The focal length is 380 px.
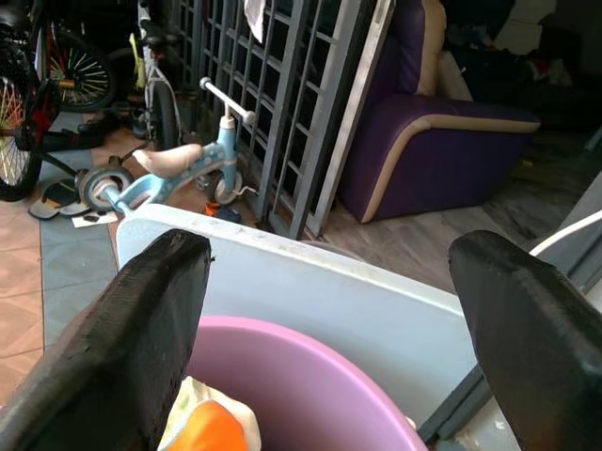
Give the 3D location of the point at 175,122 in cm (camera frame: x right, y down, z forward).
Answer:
(-44.2, -34.1, 132.4)

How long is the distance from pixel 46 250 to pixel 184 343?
124.9 centimetres

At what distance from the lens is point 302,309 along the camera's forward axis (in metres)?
0.366

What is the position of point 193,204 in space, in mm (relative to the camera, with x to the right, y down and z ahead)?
(-401, -59, 1400)

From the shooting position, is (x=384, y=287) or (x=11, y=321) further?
(x=11, y=321)

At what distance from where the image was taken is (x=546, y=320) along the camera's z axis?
64mm

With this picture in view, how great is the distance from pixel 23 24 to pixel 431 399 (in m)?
1.480

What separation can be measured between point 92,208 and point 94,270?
0.261 meters

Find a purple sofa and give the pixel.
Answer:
(441, 132)

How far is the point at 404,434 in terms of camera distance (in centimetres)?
28.6

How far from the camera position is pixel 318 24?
1055mm

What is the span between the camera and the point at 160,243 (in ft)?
0.280

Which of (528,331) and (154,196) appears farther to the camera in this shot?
(154,196)

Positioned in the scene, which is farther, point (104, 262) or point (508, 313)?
point (104, 262)

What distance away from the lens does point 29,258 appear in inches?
42.03

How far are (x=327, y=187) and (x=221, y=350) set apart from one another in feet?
3.321

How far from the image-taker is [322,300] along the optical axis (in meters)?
0.360

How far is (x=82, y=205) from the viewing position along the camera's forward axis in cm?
126.7
